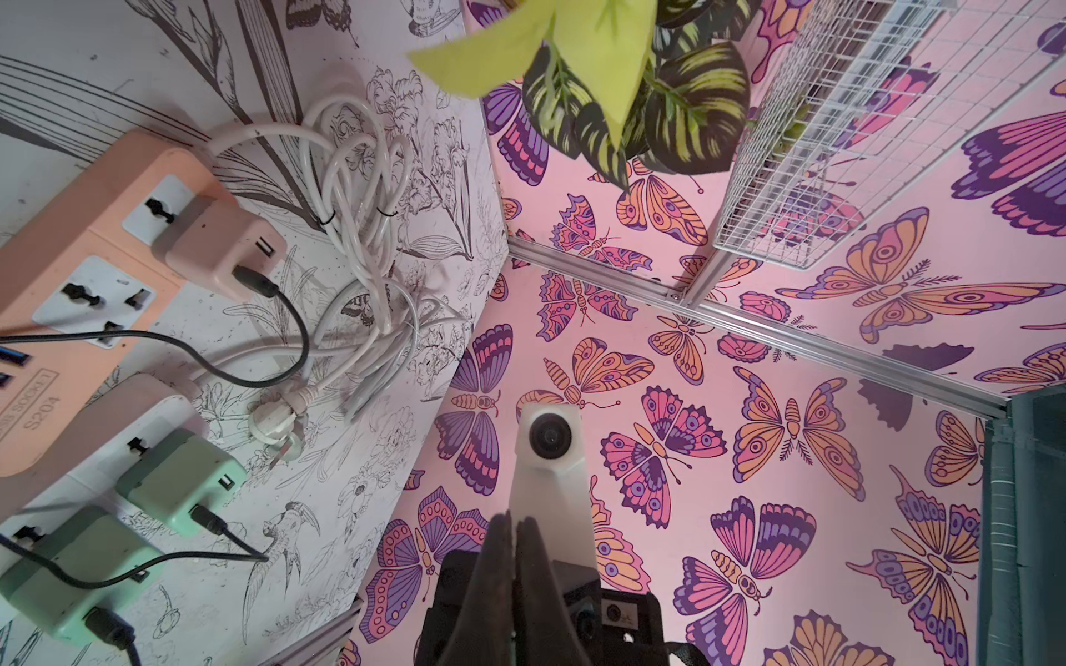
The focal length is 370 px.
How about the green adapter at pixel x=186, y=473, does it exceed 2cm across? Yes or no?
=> yes
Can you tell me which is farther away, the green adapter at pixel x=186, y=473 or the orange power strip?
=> the green adapter
